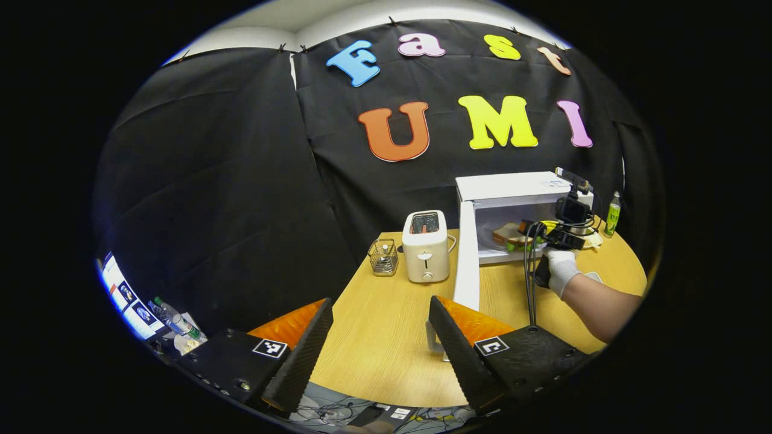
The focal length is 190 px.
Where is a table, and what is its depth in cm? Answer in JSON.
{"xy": [386, 361], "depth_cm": 29.4}
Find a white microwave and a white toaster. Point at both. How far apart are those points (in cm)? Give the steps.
White microwave: at (512, 186), depth ≈ 46.0 cm
White toaster: at (427, 245), depth ≈ 45.4 cm
Offset across the image ≈ 31.9 cm
Depth offset = 46.0 - 45.4 = 0.6 cm
Total distance = √(offset across the image² + depth offset²) = √(31.9² + 0.6²) = 31.9 cm
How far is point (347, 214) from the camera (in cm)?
91.5
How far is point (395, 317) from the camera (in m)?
0.412
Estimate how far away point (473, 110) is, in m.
0.638
